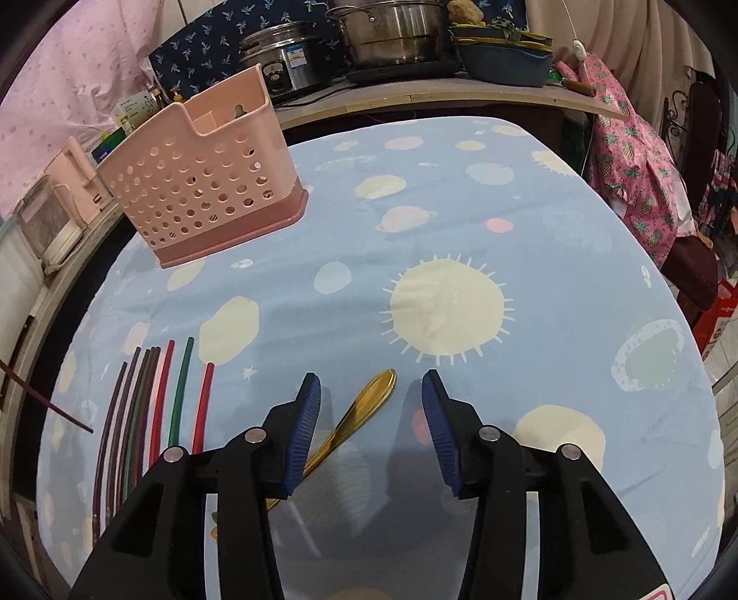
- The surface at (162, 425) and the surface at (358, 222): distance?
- 20.3 cm
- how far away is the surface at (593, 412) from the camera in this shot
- 9.4 cm
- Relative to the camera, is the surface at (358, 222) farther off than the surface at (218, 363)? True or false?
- true
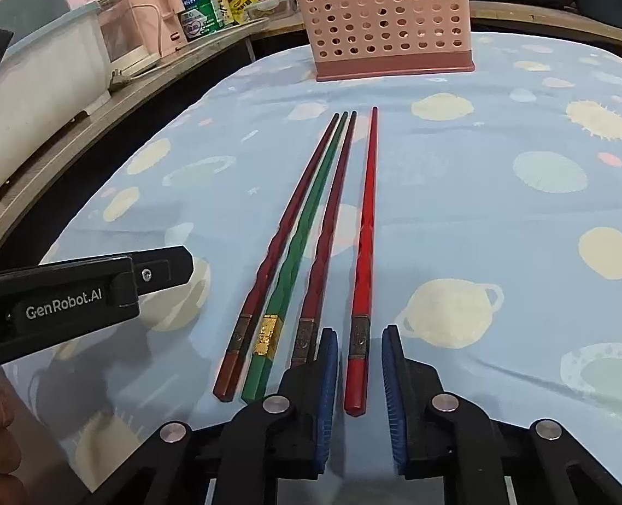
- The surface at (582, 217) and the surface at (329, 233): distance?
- 13.7 cm
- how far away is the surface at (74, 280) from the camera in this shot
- 8.0 cm
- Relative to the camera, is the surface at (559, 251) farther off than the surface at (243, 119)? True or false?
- false
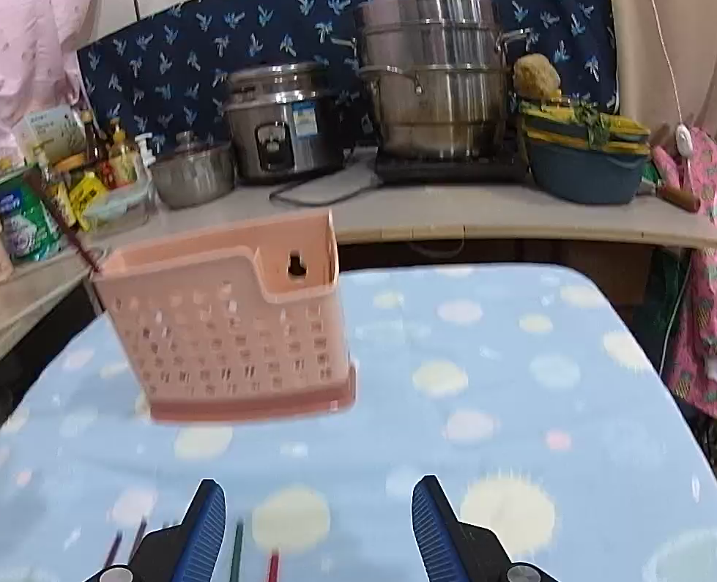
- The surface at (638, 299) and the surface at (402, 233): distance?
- 50.4 cm
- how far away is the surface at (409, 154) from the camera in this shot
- 82.2 cm
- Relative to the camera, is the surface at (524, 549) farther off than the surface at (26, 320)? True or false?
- false
